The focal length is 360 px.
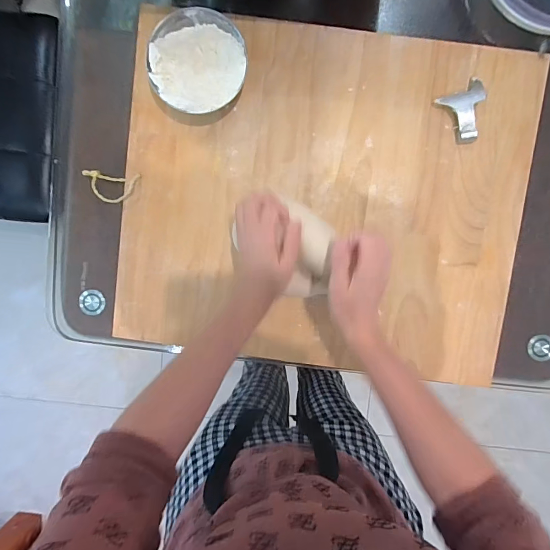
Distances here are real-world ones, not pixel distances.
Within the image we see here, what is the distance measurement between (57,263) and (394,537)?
0.604m

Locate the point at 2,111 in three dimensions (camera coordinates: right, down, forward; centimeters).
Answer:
(-68.1, -41.0, 93.3)

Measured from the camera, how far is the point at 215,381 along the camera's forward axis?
15.75 inches

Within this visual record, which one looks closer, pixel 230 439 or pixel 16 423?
pixel 230 439

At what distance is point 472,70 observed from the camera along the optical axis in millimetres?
526

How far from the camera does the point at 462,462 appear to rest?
361 mm

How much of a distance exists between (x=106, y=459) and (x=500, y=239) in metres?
0.576

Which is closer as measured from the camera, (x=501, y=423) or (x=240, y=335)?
(x=240, y=335)

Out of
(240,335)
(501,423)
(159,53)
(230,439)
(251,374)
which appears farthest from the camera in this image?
(501,423)

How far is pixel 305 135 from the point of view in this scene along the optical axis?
1.801ft

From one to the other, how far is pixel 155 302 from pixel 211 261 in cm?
11.0

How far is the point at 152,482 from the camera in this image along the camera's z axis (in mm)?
306

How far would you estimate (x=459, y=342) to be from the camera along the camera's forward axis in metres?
0.560

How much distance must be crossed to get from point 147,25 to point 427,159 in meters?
0.467

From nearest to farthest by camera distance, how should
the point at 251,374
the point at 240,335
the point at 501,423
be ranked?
the point at 240,335
the point at 251,374
the point at 501,423

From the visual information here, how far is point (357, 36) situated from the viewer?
532 millimetres

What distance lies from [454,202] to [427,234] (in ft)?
0.203

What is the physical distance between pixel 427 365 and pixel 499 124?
0.384 m

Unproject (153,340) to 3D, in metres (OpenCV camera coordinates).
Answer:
(-0.191, 0.103, 0.582)

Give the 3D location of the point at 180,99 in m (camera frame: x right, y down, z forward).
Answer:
(-0.131, -0.245, 0.509)

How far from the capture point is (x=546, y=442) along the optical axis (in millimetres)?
1293

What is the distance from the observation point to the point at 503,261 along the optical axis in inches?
21.38

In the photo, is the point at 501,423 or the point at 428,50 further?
the point at 501,423
